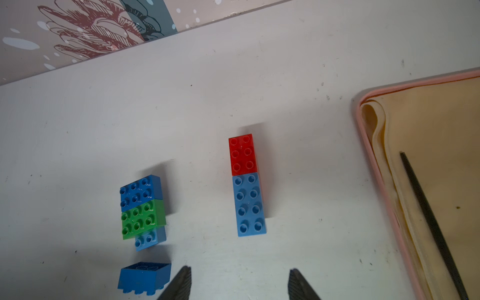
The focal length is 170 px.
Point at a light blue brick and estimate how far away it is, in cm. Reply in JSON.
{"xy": [248, 184], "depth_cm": 19.8}
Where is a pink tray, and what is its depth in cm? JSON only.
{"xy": [363, 104], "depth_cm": 22.1}
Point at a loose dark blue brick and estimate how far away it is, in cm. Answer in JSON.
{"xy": [144, 278], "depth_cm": 19.6}
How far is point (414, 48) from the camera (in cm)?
25.6
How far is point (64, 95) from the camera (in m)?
0.378
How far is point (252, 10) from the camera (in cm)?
38.1
